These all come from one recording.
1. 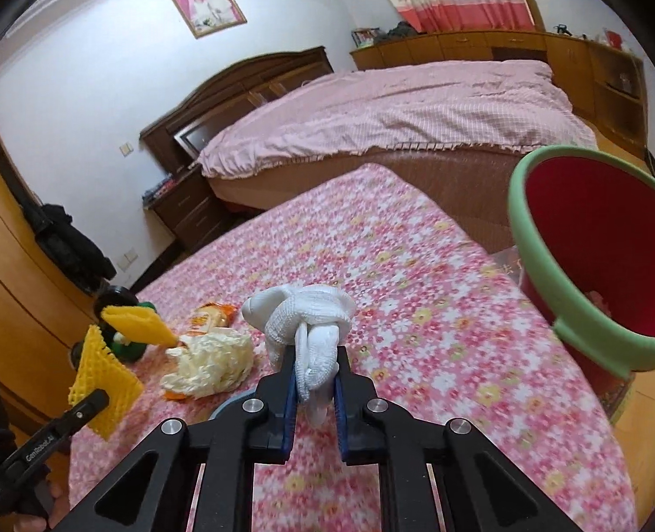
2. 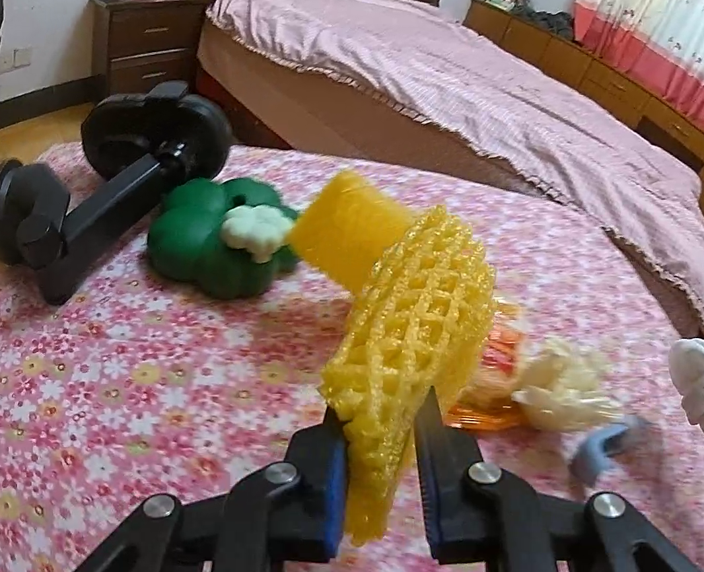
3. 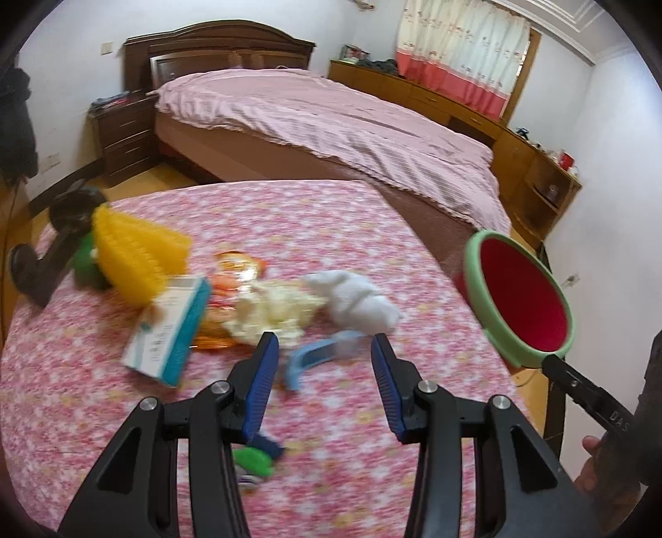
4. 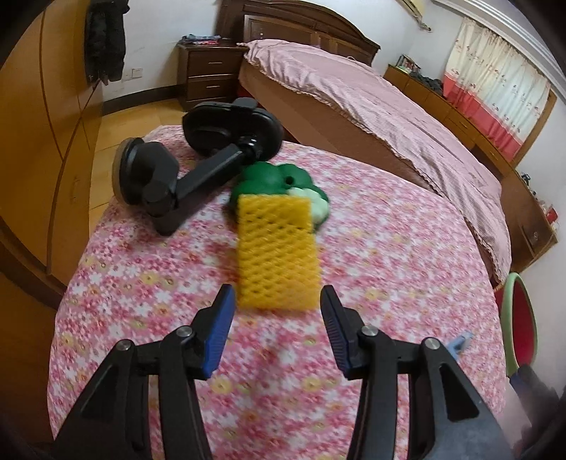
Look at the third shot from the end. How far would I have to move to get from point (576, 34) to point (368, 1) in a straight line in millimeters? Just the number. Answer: 1864
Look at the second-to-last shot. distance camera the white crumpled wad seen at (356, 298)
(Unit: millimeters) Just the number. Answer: 204
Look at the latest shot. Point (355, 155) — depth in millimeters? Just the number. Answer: 835
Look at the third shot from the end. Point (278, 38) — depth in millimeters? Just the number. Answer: 1102
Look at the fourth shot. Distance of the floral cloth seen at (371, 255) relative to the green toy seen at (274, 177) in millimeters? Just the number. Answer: 123
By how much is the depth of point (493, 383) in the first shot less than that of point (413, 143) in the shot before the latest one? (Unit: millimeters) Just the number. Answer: 821
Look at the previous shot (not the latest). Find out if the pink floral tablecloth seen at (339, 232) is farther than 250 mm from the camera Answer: yes
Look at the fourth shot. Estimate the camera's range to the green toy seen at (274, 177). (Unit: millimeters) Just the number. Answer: 199
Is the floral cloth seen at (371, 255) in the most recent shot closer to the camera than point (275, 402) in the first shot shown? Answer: no
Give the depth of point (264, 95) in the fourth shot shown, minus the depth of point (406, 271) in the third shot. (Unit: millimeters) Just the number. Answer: 849
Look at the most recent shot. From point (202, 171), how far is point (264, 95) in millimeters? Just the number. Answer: 1267
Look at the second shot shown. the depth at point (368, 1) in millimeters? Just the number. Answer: 1616
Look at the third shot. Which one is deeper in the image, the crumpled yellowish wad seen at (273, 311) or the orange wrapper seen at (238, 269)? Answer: orange wrapper
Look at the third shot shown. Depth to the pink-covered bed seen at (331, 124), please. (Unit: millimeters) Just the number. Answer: 846
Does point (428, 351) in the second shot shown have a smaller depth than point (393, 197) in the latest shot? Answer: yes
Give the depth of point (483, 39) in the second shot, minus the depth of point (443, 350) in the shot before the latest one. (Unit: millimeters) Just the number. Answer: 1842
